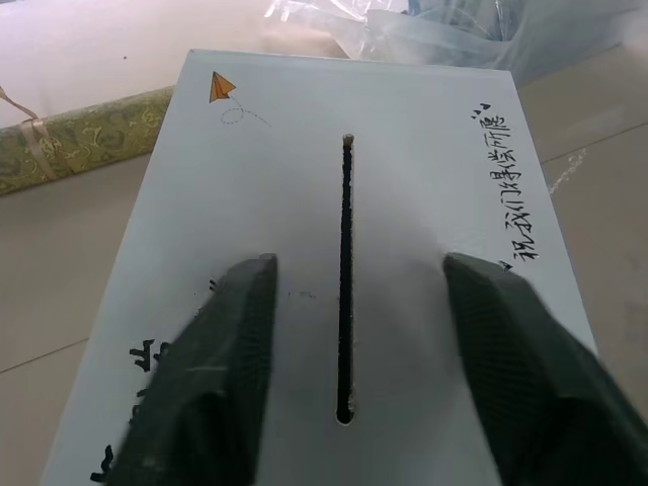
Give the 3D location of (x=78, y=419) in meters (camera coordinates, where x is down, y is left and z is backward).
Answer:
(0.039, 0.054, -0.086)

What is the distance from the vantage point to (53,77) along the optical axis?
0.371m

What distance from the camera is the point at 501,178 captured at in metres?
0.132

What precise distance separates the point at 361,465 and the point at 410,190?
78mm

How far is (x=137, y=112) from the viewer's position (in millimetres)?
291

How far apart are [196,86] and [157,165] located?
37 mm

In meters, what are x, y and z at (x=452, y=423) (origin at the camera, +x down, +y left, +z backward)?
(0.041, -0.028, -0.089)

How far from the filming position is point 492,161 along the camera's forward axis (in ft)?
0.442

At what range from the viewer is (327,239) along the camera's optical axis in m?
0.113

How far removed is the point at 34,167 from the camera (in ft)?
0.891

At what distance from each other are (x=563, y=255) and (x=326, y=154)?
78 millimetres

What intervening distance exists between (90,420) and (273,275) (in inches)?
2.02

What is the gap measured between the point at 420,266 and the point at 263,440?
0.060m

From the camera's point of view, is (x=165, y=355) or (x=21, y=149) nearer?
(x=165, y=355)

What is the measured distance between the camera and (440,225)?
0.392ft

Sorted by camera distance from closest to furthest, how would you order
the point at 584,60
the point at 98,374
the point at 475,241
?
1. the point at 98,374
2. the point at 475,241
3. the point at 584,60

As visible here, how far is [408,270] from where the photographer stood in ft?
0.360

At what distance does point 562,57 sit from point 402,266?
1.054 feet

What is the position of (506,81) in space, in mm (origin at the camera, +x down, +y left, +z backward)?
(-63, -70, -153)

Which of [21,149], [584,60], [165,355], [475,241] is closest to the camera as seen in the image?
[165,355]

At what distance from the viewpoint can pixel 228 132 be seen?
0.132 metres

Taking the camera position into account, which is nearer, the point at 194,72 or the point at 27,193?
the point at 194,72
